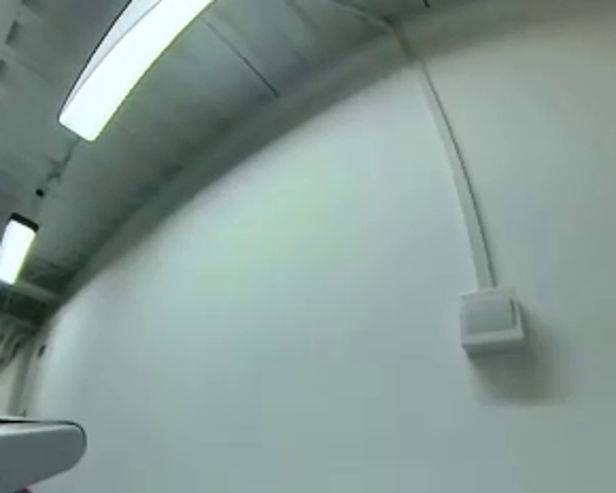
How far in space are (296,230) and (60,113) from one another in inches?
45.77

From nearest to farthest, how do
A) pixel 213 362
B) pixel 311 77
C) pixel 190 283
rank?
1. pixel 213 362
2. pixel 190 283
3. pixel 311 77

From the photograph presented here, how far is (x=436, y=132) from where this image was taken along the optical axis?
76.3cm

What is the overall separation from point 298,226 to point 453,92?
1.712 ft

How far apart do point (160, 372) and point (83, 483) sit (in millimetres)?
732

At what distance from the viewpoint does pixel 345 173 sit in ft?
2.884

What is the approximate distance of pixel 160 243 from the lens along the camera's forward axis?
1.495 metres

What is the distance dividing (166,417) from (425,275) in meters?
0.795

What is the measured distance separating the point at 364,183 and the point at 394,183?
8.2cm

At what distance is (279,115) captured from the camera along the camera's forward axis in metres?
1.348

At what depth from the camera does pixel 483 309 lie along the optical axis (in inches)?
17.39

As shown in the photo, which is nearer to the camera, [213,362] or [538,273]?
[538,273]

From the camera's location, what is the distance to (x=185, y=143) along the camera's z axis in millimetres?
1777

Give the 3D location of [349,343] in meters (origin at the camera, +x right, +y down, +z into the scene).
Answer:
(0.081, 0.177, 0.588)

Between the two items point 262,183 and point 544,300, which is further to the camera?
point 262,183

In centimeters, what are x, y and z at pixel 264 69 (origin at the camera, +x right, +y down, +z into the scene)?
(-17.1, -79.8, 144.3)

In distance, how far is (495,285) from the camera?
1.617 feet

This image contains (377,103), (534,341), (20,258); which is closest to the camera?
(534,341)

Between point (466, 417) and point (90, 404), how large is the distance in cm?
157.4

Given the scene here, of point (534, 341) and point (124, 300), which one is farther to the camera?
point (124, 300)

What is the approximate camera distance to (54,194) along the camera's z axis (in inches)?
80.15

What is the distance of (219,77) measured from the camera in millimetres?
1477

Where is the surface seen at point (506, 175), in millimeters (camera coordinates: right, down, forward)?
(369, -150, 595)
